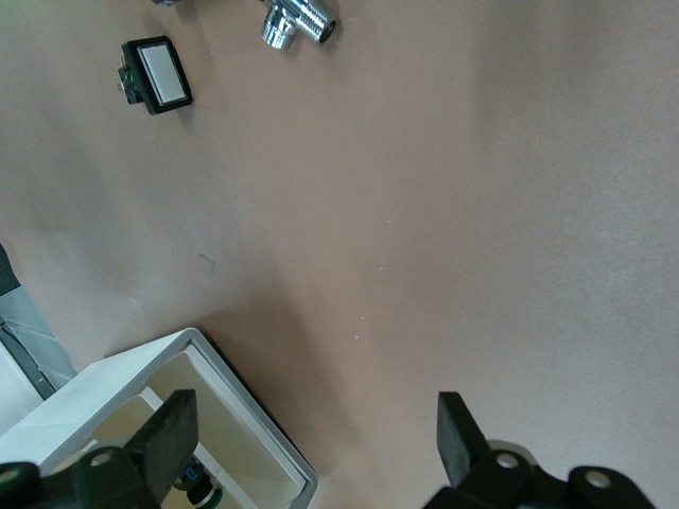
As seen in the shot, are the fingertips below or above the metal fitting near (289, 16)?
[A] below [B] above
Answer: [A]
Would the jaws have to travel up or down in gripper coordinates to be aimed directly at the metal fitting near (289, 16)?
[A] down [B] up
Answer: [B]
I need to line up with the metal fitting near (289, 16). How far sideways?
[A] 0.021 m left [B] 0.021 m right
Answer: [A]
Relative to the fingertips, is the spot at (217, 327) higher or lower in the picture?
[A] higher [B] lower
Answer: [A]
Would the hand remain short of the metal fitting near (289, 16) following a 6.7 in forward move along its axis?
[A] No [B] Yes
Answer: [A]
